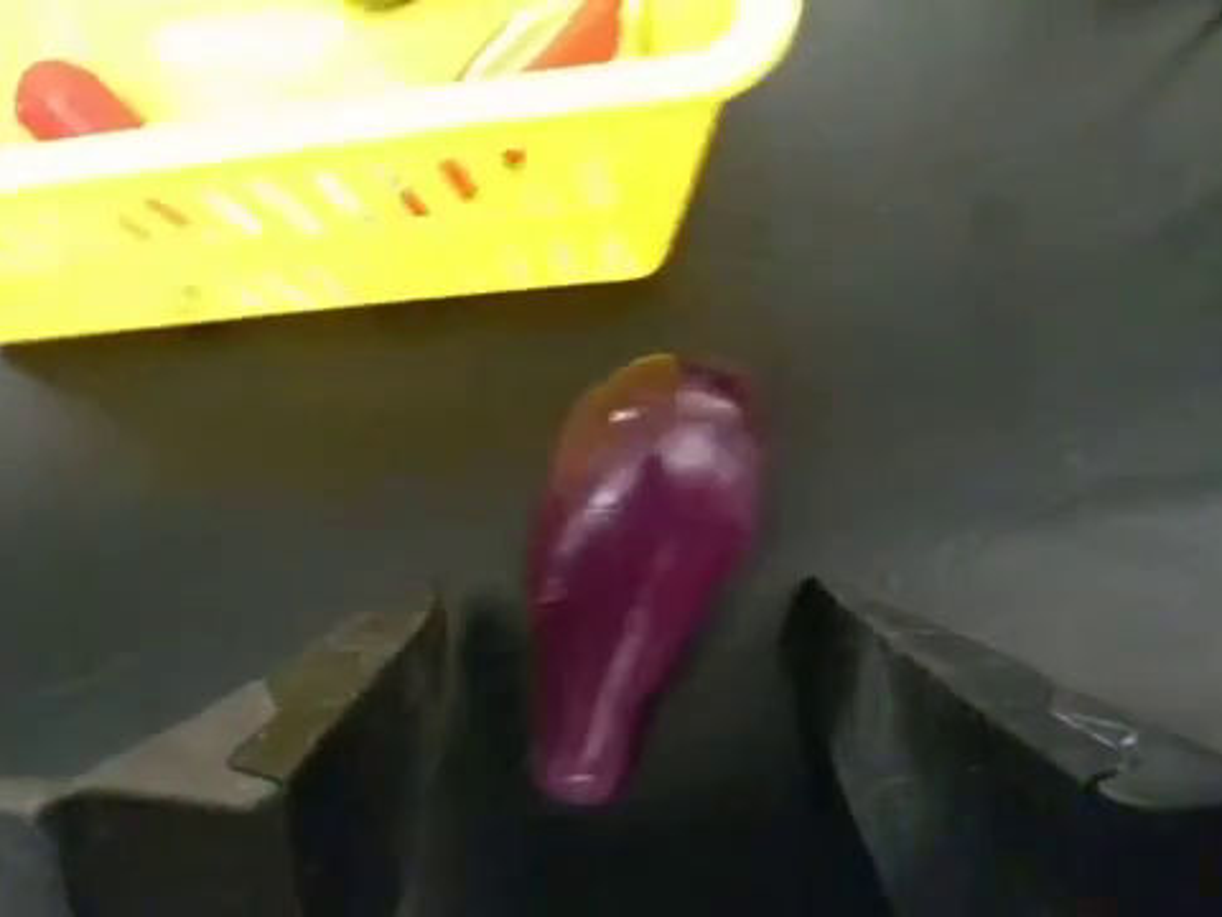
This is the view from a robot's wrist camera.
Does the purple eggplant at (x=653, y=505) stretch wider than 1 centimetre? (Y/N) Y
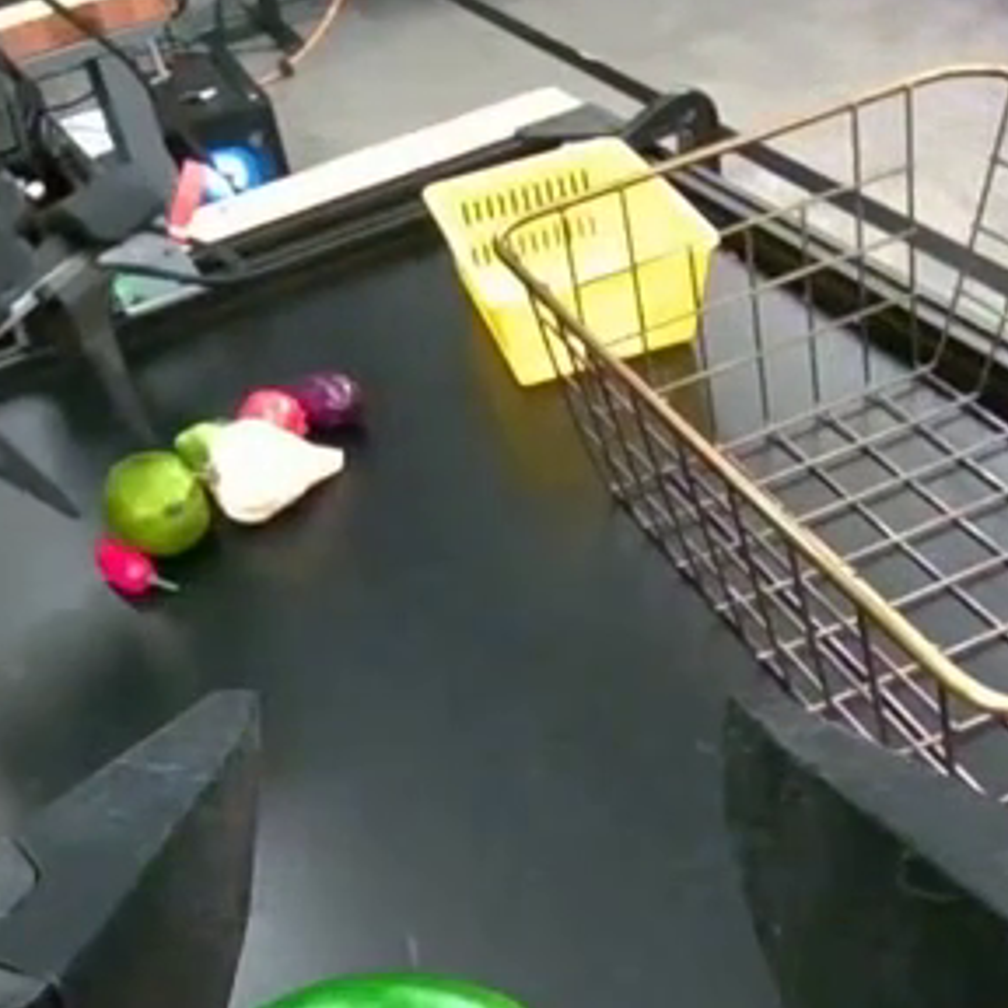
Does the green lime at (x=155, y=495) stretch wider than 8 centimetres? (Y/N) N
